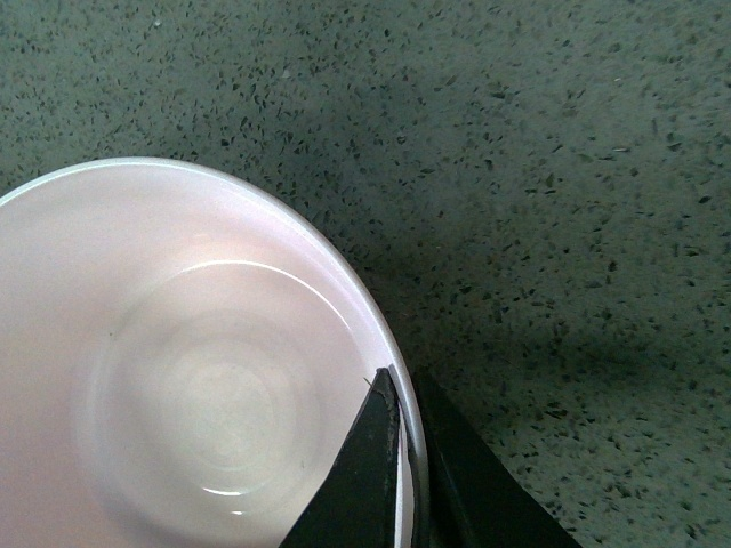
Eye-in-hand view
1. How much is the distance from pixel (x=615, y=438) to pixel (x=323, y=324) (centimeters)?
8.2 cm
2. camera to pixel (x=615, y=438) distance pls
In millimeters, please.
116 mm
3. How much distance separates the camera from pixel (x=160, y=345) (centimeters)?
13.6 cm
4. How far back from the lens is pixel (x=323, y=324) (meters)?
0.128 m
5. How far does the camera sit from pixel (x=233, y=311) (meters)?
0.132 m
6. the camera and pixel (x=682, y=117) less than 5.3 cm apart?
no
